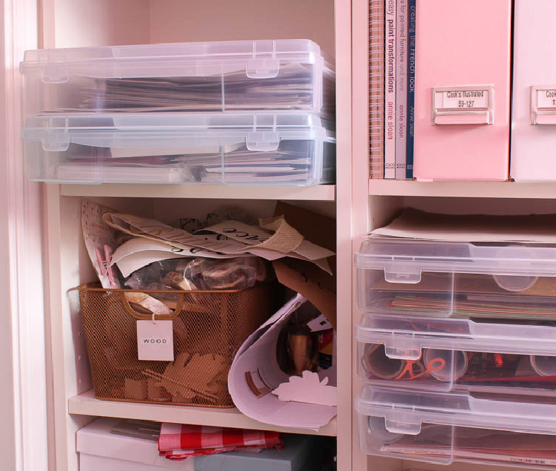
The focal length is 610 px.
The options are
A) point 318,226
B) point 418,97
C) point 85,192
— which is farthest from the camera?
point 318,226

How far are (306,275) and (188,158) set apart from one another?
0.98 feet

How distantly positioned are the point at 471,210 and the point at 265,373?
0.49 m

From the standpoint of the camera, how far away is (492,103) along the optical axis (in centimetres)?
74

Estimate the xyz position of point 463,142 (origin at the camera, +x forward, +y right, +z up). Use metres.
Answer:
(0.76, 0.23, 0.11)

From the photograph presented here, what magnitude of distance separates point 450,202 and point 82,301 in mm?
683

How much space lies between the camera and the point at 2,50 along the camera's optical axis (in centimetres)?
89

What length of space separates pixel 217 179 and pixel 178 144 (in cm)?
7

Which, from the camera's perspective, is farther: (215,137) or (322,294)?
(322,294)

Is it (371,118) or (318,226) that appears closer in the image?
(371,118)

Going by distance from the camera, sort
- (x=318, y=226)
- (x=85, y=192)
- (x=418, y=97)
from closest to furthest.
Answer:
1. (x=418, y=97)
2. (x=85, y=192)
3. (x=318, y=226)

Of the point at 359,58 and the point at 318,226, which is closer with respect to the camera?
the point at 359,58

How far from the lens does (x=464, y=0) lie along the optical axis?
2.42 ft

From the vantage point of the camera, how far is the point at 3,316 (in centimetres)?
92

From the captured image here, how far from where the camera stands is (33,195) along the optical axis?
950 mm

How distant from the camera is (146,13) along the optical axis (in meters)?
1.25

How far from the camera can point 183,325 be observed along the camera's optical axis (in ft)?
3.11

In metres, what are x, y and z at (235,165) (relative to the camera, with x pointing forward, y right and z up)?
(0.83, -0.06, 0.09)

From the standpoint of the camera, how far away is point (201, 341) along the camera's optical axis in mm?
948

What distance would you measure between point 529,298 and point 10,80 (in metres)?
0.78

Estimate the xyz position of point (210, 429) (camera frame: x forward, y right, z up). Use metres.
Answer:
(0.98, -0.11, -0.31)

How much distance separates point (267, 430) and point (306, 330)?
19 centimetres

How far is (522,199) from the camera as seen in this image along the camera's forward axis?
1.13 metres
